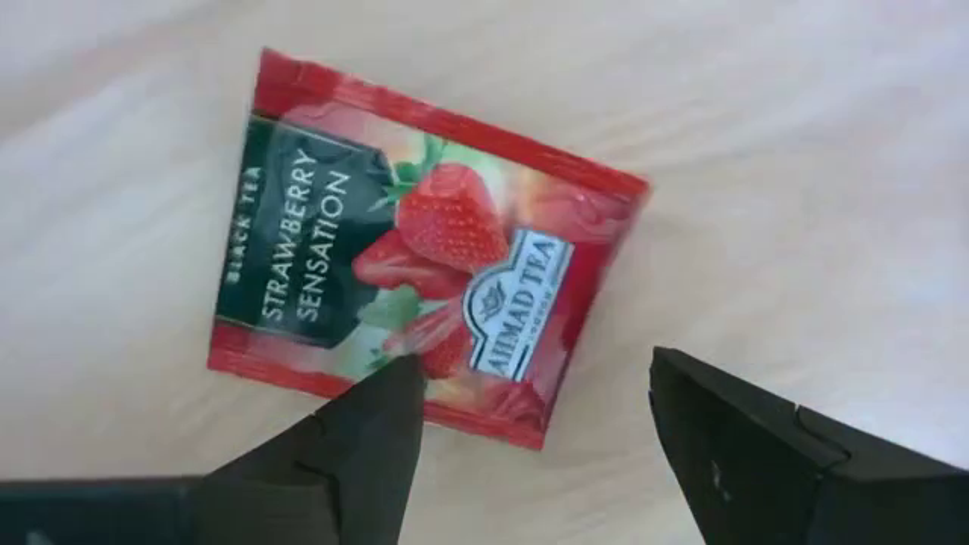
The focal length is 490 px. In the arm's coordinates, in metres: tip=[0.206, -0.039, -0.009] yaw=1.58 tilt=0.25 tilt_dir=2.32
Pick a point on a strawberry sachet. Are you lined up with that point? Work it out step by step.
Strawberry sachet: pixel (417, 247)
Going straight down, the gripper lands at: (533, 362)
Gap right in the picture ~ -0.025 m
Gap up in the picture ~ 0.027 m
Picture right, in the arm's axes = (cos(yaw), sin(yaw)) = (cos(1.58), sin(1.58)) = (-0.009, 1.000)
Picture up, in the arm's axes = (-sin(yaw), cos(yaw)) = (-1.000, -0.009)
Move = gap right * picture right + gap up * picture up = -0.025 * (-0.009, 1.000) + 0.027 * (-1.000, -0.009) = (-0.027, -0.025) m
Goal = tip + move = (0.206, -0.039) + (-0.027, -0.025) = (0.179, -0.064) m
Distance to move = sqrt((-0.027)**2 + (-0.025)**2) = 0.037 m
Lined up (within 0.02 m)? 0.037 >= 0.02, so no
